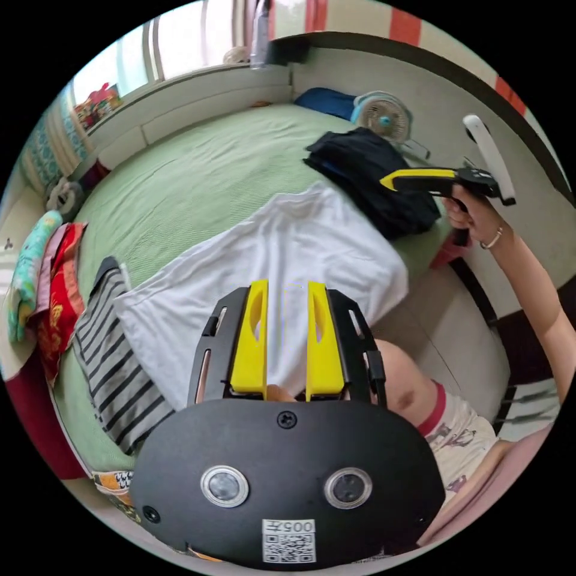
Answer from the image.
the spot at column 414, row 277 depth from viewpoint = 45.7 cm.
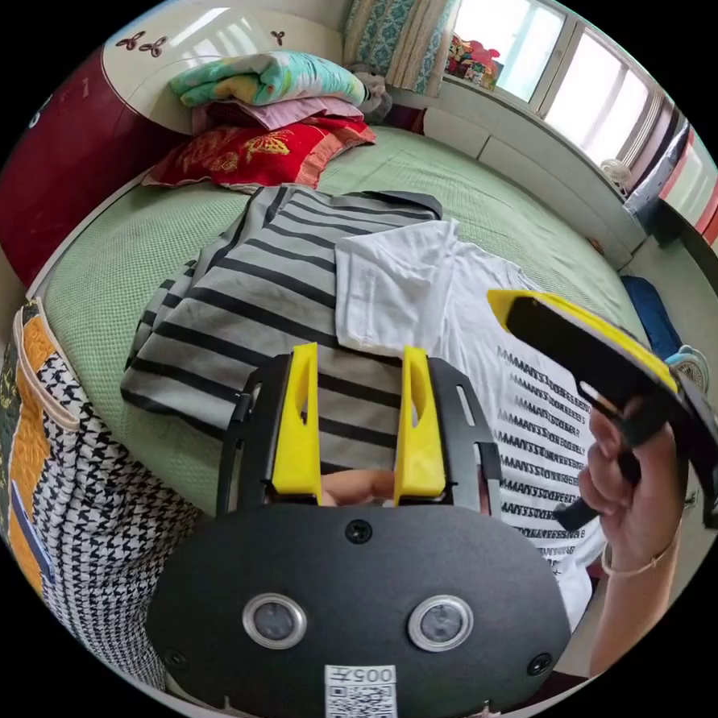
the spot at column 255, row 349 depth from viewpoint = 21.5 cm.
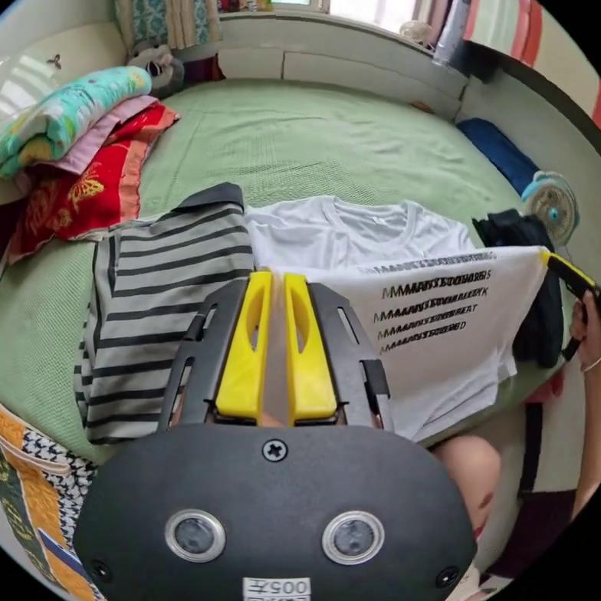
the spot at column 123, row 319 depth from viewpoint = 26.4 cm.
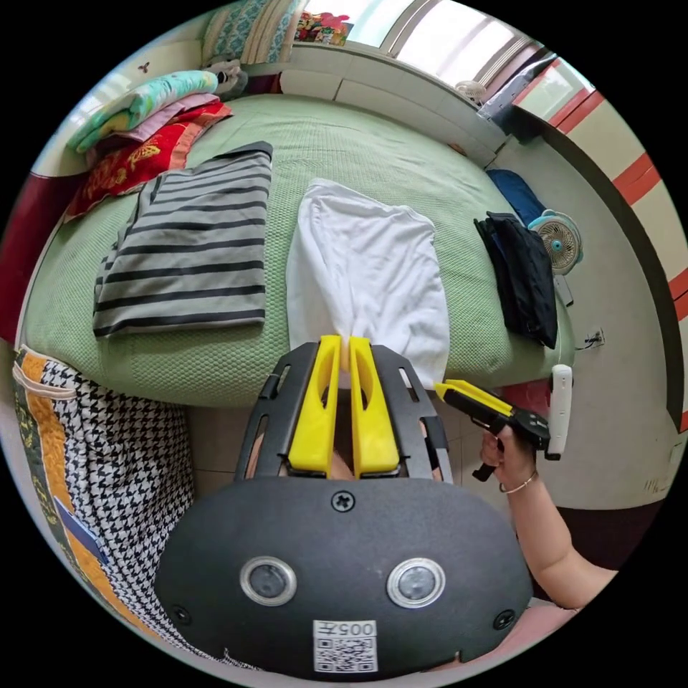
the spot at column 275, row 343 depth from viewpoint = 32.6 cm.
